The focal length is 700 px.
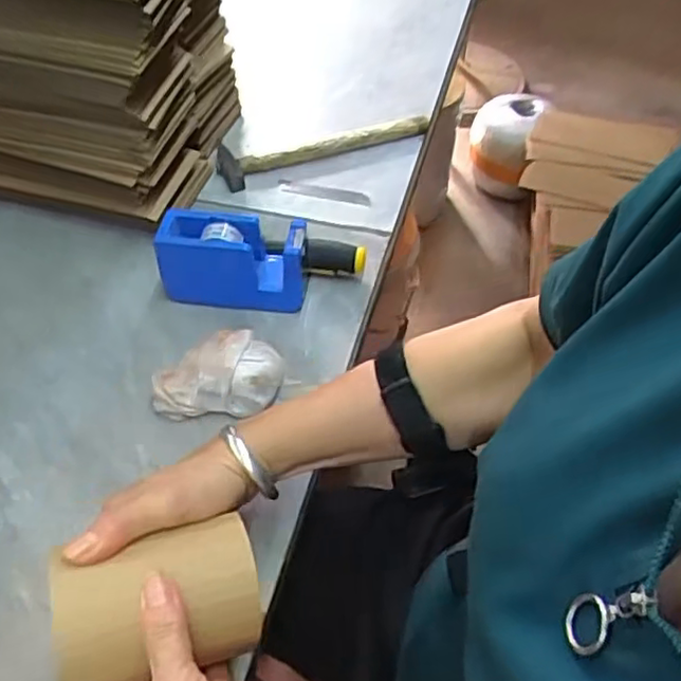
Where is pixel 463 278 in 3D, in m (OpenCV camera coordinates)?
(0.281, -0.141, 1.608)

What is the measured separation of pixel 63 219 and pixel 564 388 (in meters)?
0.58

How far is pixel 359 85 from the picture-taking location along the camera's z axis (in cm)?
84.9

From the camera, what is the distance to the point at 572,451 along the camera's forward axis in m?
0.28

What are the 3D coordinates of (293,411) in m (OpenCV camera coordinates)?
(-0.030, 0.046, 0.454)

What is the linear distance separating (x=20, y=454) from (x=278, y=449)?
0.780 ft

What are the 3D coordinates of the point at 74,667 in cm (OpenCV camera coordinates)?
(-14.1, 17.4, 37.4)

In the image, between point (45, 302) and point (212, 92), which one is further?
point (212, 92)

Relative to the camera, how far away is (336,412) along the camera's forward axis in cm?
45.0

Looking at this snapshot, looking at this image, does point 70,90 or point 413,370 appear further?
point 70,90

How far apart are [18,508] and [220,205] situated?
36.1cm

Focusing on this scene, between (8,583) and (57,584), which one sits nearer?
(57,584)

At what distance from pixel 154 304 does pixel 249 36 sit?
1.285 feet

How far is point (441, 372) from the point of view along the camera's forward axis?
44.1cm

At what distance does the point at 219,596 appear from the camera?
1.289 ft

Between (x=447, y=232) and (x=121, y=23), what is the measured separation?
1.08m

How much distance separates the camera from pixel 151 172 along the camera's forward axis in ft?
2.17

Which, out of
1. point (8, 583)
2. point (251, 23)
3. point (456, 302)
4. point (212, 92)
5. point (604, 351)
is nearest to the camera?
point (604, 351)

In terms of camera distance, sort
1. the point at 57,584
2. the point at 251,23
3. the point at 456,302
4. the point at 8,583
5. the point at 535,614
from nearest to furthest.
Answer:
the point at 535,614 < the point at 57,584 < the point at 8,583 < the point at 251,23 < the point at 456,302

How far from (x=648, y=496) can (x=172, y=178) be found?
1.958 feet

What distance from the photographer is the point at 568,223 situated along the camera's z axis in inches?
51.53

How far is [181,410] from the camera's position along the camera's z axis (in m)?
0.57

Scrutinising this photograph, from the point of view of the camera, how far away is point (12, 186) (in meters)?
0.72
